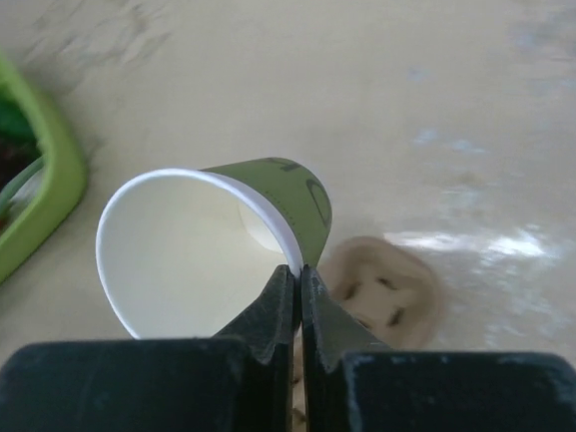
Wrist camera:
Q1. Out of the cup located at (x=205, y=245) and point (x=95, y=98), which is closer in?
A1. cup located at (x=205, y=245)

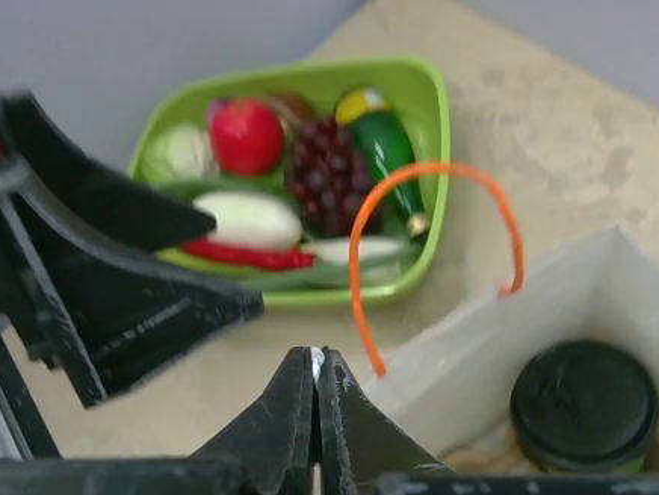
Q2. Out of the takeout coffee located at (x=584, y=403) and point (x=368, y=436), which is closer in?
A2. point (x=368, y=436)

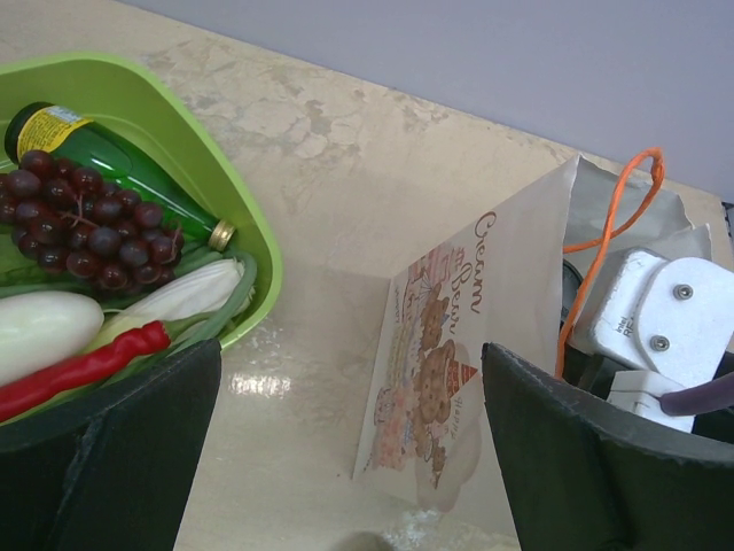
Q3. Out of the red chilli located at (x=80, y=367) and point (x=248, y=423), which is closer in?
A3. red chilli located at (x=80, y=367)

